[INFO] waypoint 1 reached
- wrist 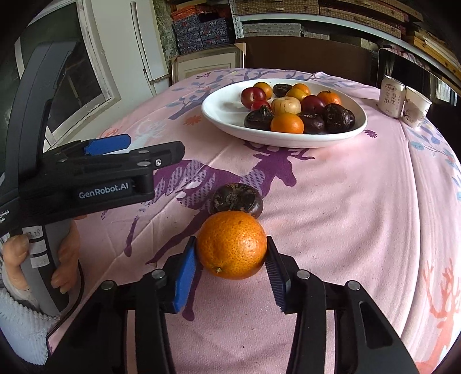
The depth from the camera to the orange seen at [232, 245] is 96 millimetres.
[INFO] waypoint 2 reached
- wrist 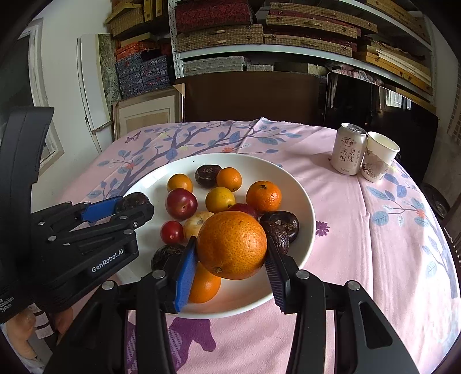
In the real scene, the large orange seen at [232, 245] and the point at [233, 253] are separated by 5 millimetres, point to point.
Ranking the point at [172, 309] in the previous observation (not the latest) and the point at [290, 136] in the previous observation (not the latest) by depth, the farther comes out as the point at [290, 136] in the previous observation (not the latest).
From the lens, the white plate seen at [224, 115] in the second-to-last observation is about 260 millimetres away.
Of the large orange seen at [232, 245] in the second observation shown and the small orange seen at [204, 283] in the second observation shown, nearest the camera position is the large orange.
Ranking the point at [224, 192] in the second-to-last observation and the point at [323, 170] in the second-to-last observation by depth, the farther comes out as the point at [323, 170] in the second-to-last observation.
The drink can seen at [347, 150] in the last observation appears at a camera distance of 263 millimetres.
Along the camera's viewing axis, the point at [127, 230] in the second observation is 101 millimetres out.
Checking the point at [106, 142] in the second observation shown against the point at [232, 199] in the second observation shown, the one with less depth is the point at [232, 199] in the second observation shown.
